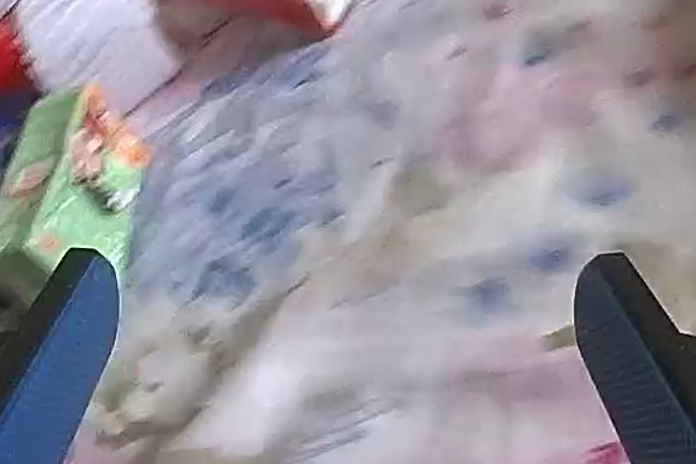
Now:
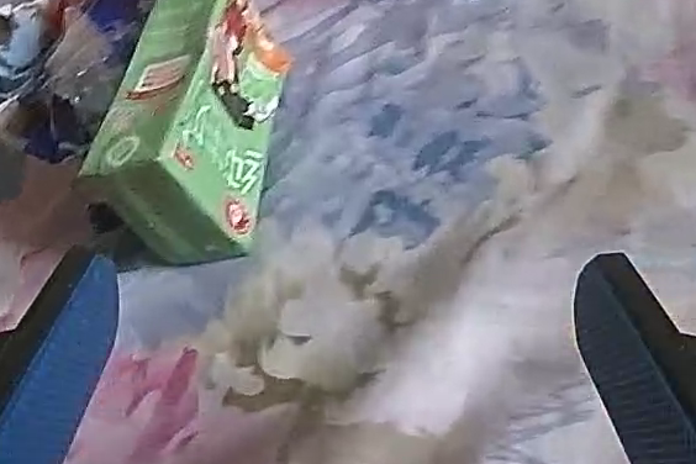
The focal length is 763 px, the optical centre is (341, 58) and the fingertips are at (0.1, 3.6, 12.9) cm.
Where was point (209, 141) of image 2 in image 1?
[72, 229]
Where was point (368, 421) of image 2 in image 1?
[196, 449]
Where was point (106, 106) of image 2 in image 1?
out of view
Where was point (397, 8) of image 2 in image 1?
[236, 101]
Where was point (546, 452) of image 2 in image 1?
out of view
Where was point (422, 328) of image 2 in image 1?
[235, 372]
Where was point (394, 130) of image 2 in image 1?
[227, 208]
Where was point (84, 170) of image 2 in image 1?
out of view
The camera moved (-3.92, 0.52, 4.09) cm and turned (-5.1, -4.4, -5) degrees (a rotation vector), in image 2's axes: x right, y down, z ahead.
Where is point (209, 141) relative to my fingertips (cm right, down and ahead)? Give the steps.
Same point in image 1: (72, 229)
Lens distortion: too large to triangulate
Estimated depth ≈ 21.5 cm
Right of the camera = (x - centre x) · depth / focal length = (209 - 341) · 21.5 / 763 = -3.7 cm
Down from the camera = (y - centre y) · depth / focal length = (141 - 58) · 21.5 / 763 = 2.3 cm
From the fingertips = (right, down, depth) - fingertips = (-3.7, 2.3, 21.5) - (0.1, 3.6, 12.9) = (-3.8, -1.3, 8.6) cm
Would closing now pinch that exact spot? no
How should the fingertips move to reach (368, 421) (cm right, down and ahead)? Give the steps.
Same point in image 1: (196, 449)
Lens distortion: too large to triangulate
Estimated depth ≈ 15.9 cm
Right of the camera ≈ 0.6 cm
Down from the camera ≈ 8.2 cm
From the fingertips = (right, down, depth) - fingertips = (0.6, 8.2, 15.9) - (0.1, 3.6, 12.9) = (0.5, 4.6, 3.0) cm
Would closing now pinch that exact spot? no
